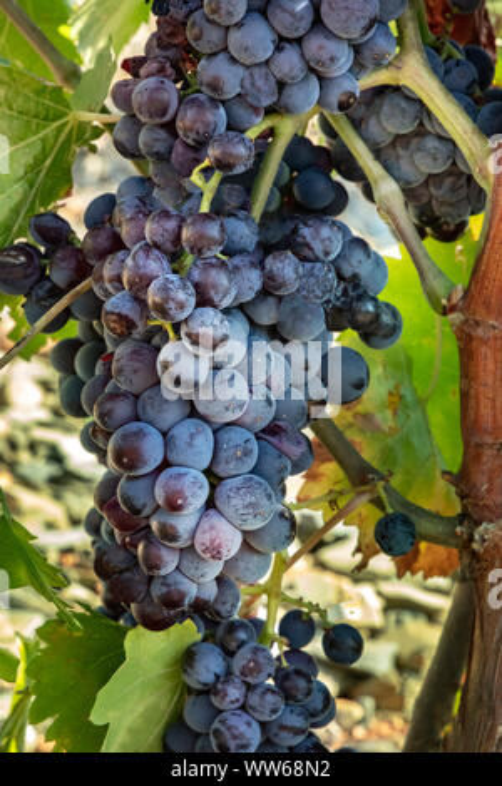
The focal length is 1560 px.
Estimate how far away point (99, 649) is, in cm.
49.5
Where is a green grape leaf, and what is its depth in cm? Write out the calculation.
Location: (74, 678)
Edge pixels: (59, 750), (87, 614)
Size in the image = √((87 − 59)² + (750 − 614)²) = 139 px
Actual size ≈ 4.4 cm
Distance from the camera = focal length × actual size / size in the image = 1560 × 4.4 / 139 = 49.4 cm
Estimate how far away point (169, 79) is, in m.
0.40
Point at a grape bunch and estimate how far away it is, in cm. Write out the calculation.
Location: (258, 689)
Edge pixels: (164, 734), (362, 643)
Size in the image = √((362 − 164)² + (734 − 643)²) = 218 px
Actual size ≈ 6.4 cm
Distance from the camera = focal length × actual size / size in the image = 1560 × 6.4 / 218 = 45.8 cm
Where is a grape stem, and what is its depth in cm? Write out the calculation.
Location: (395, 214)
Edge pixels: (328, 112), (444, 311)
Size in the image = √((444 − 328)² + (311 − 112)²) = 230 px
Actual size ≈ 6.4 cm
Distance from the camera = focal length × actual size / size in the image = 1560 × 6.4 / 230 = 43.4 cm
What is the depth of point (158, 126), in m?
0.40
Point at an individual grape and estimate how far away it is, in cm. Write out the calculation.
Location: (245, 500)
Edge pixels: (216, 489), (273, 512)
Size in the image = √((273 − 216)² + (512 − 489)²) = 61 px
Actual size ≈ 1.5 cm
Distance from the camera = focal length × actual size / size in the image = 1560 × 1.5 / 61 = 38.4 cm
